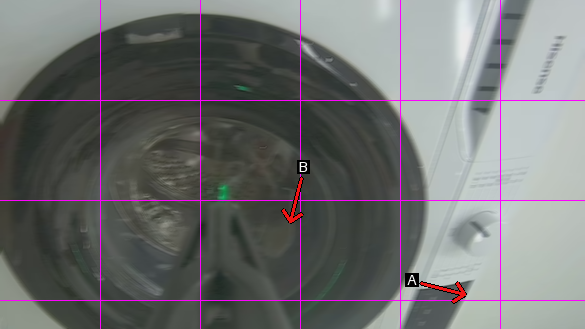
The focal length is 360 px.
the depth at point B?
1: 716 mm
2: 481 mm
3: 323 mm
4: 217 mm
2: 481 mm
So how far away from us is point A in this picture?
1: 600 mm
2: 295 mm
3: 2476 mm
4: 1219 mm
1: 600 mm
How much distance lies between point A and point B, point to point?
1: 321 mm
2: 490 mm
1: 321 mm
